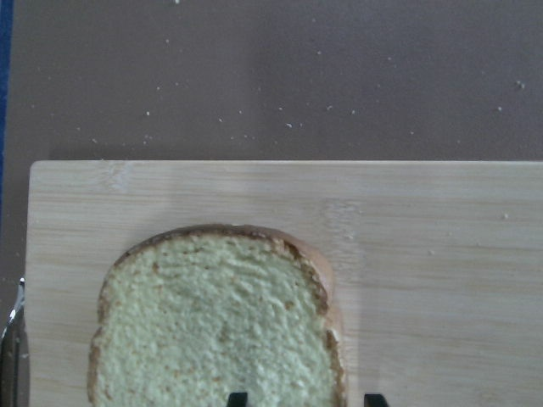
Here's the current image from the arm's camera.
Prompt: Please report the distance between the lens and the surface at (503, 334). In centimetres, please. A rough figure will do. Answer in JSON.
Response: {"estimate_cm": 16}

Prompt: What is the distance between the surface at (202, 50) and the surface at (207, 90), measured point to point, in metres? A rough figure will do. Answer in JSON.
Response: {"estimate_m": 0.02}

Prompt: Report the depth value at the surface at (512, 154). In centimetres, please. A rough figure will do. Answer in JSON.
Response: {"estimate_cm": 18}

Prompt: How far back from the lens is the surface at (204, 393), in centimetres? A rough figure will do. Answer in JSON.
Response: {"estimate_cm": 16}

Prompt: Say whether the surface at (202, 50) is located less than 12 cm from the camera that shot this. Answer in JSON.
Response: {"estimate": false}

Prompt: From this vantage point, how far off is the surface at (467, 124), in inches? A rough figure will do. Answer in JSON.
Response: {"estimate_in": 7}

